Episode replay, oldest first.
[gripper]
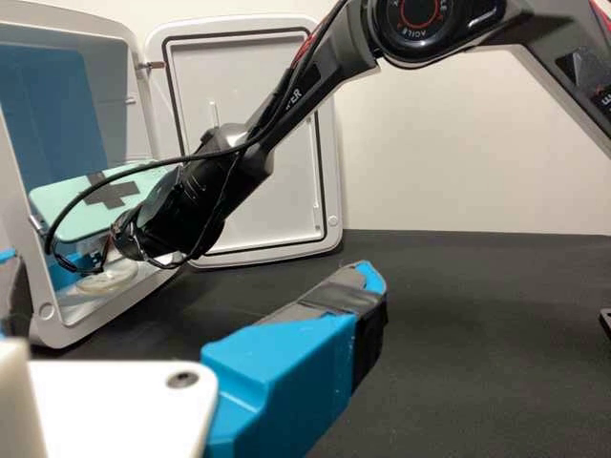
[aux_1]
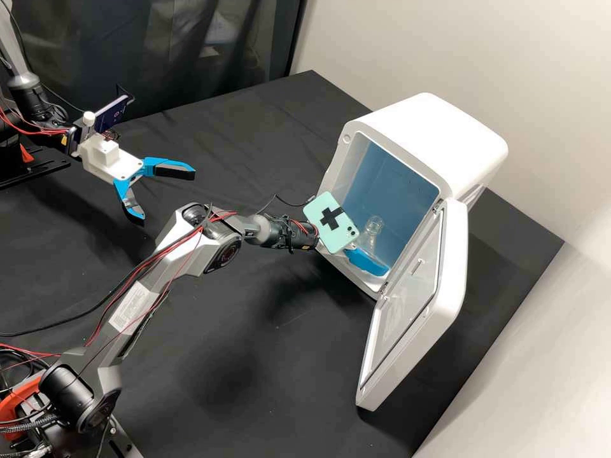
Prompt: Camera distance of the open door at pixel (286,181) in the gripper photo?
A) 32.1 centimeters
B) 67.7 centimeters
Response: B)

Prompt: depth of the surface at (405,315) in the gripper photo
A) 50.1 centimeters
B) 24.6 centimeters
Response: A)

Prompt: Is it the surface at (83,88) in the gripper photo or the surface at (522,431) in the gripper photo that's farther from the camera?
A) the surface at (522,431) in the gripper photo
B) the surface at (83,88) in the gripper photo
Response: B)

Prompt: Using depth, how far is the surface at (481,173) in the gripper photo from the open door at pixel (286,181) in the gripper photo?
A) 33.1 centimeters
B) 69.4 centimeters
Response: A)

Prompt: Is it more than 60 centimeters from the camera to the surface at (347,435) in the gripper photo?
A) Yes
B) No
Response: B)

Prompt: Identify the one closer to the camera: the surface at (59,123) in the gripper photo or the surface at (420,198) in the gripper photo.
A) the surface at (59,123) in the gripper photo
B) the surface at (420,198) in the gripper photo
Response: A)

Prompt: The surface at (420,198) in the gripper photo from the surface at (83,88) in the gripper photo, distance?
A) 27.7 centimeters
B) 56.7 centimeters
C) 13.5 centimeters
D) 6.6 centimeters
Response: B)

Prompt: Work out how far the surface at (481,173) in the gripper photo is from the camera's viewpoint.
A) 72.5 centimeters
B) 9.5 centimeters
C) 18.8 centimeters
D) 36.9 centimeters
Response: A)

